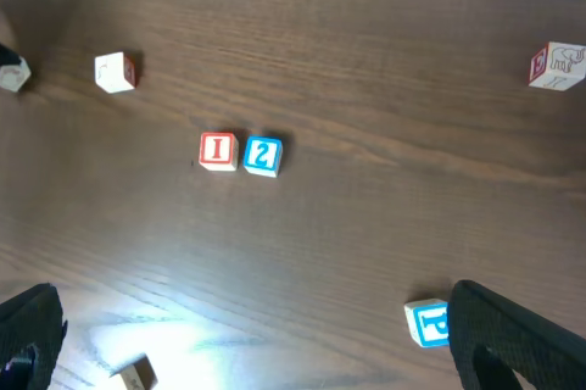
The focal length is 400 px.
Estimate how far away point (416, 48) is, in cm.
38.7
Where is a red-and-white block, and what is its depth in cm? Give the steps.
Location: (557, 66)
Endpoints: (556, 89), (561, 43)
Apparent size = sqrt((561 - 556)^2 + (89 - 43)^2) = 46 px
Real size ≈ 3.9 cm
Depth = focal length * real size / apparent size = 400 * 3.9 / 46 = 33.9 cm
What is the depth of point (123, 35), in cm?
44.0
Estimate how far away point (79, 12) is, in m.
0.46
